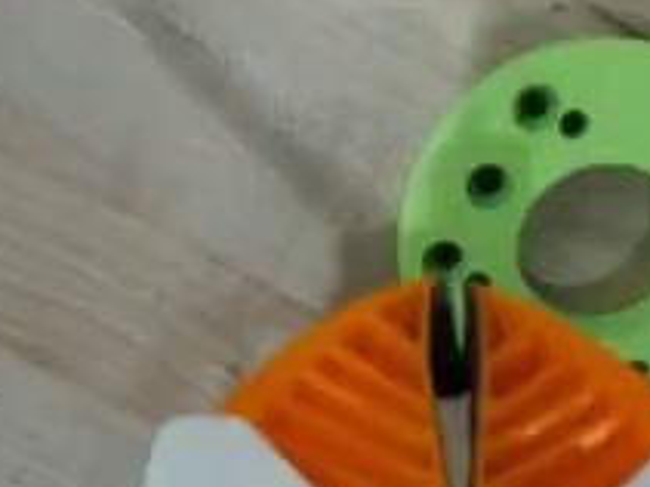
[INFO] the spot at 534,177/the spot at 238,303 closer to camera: The spot at 534,177.
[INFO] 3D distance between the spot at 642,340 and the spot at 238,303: 0.093 m.
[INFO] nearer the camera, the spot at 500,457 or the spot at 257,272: The spot at 500,457.
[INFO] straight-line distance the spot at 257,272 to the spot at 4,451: 0.077 m.
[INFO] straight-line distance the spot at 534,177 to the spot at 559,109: 0.015 m.
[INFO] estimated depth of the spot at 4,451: 0.280 m.
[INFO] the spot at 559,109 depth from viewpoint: 0.227 m.
